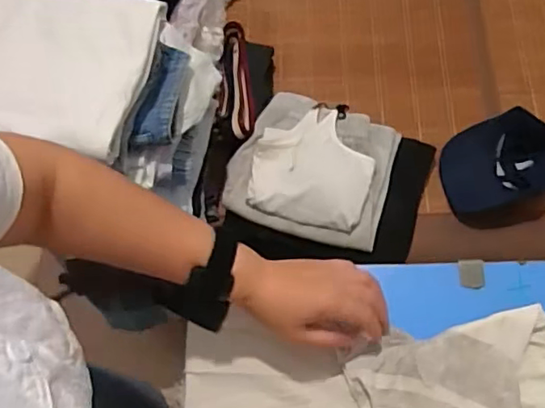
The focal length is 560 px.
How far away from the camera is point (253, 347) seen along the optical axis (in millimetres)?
555

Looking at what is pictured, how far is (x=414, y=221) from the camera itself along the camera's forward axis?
0.954m

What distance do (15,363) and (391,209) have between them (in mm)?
750

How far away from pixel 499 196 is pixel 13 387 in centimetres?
88.1

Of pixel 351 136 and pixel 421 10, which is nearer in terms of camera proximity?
pixel 351 136

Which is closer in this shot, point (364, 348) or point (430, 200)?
point (364, 348)

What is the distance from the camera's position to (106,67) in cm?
69.0

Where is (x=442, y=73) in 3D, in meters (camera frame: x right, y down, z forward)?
(0.340, -0.260, 1.104)

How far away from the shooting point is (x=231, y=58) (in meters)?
1.058

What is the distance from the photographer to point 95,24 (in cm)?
70.6

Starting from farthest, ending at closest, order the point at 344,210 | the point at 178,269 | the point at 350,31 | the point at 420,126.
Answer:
the point at 350,31 > the point at 420,126 > the point at 344,210 > the point at 178,269

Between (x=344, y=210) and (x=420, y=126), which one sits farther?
(x=420, y=126)

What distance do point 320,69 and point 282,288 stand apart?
0.729m

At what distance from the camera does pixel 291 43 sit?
45.05 inches

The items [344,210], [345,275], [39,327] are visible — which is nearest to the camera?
[39,327]

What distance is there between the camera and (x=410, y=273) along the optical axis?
0.575m

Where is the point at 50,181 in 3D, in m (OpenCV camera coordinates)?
(-0.153, -0.015, 0.398)

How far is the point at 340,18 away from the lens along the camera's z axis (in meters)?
1.189

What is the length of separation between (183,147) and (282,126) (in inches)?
8.14

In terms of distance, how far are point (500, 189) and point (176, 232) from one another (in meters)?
0.713

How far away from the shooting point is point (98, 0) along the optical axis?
0.720m

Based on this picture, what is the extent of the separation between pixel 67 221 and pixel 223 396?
24.1 cm

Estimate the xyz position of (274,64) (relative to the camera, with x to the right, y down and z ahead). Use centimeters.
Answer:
(0.3, -27.5, 110.3)
